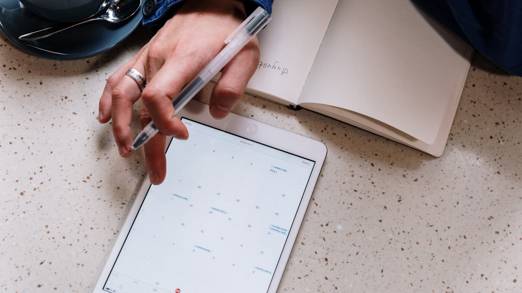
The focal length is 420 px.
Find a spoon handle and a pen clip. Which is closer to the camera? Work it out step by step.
Spoon handle: pixel (52, 31), depth ≈ 37.3 cm
Pen clip: pixel (244, 24), depth ≈ 33.1 cm
Compare the depths: 33.1 < 37.3
Closer: pen clip
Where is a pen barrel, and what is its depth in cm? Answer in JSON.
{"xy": [211, 70], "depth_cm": 31.8}
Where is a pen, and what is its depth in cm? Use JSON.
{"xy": [211, 67], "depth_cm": 31.8}
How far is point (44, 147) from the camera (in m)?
0.378
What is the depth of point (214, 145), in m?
0.369
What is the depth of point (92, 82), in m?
0.392
